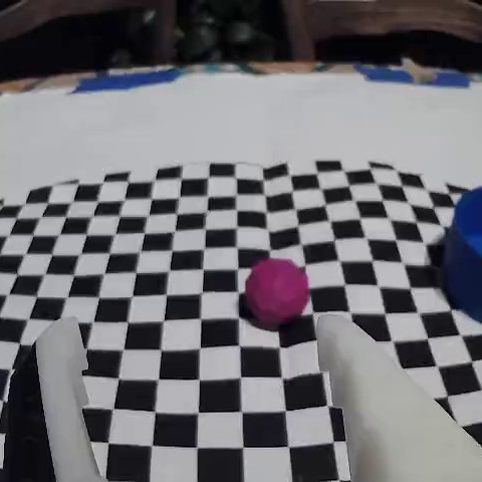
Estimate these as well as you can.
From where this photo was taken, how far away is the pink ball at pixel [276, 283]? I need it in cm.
The depth is 27.1 centimetres.
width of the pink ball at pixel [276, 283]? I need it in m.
Something like 0.031 metres.
